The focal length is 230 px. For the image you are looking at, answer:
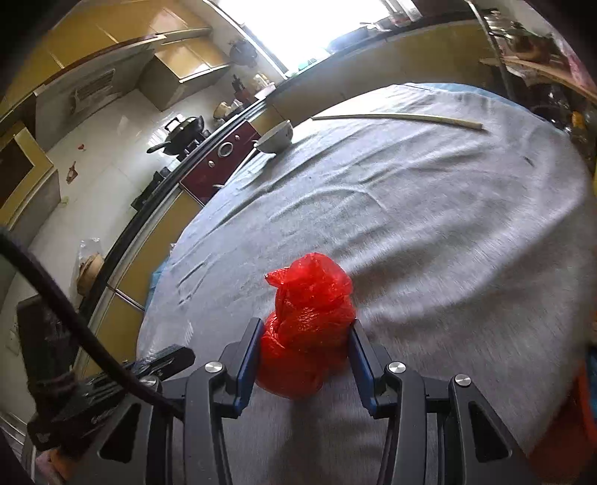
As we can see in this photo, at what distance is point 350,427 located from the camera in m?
0.105

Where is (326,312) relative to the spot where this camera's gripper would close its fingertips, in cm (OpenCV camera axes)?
(1.0, -1.3, -2.3)

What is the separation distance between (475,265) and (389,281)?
0.201ft

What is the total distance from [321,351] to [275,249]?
175 millimetres

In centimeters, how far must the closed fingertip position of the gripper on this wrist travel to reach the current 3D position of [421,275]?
8.3

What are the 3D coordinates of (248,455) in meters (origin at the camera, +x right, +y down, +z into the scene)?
(-0.040, 0.144, 0.124)

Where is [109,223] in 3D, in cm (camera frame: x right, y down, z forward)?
(-99.5, -20.5, 86.6)

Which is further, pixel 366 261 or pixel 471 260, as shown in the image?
pixel 366 261

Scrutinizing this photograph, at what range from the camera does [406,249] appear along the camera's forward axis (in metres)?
0.155

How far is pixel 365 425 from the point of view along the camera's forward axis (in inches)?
3.99

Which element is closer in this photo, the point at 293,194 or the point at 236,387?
the point at 236,387

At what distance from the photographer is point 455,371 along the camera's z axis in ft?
0.293

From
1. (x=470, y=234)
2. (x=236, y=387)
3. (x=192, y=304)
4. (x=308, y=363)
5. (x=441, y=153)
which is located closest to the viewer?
(x=236, y=387)

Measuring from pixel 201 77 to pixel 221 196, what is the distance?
1336mm

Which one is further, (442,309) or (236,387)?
(442,309)

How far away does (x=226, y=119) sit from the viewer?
57.10 inches

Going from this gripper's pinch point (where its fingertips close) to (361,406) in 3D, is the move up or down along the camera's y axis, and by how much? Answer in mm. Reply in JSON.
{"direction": "down", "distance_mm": 46}

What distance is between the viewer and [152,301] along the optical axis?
1.593ft

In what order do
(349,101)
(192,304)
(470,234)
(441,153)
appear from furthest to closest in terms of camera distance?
1. (349,101)
2. (192,304)
3. (441,153)
4. (470,234)

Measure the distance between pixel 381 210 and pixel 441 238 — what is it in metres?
0.069

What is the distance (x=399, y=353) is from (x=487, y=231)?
4.03 inches

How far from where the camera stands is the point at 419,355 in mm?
108

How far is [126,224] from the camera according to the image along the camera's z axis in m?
0.948

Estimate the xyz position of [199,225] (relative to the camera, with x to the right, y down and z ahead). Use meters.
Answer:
(-0.287, -0.105, 0.597)

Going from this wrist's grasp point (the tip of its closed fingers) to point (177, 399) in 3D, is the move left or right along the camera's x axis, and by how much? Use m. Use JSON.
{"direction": "left", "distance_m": 0.046}

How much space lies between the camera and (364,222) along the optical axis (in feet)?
0.661
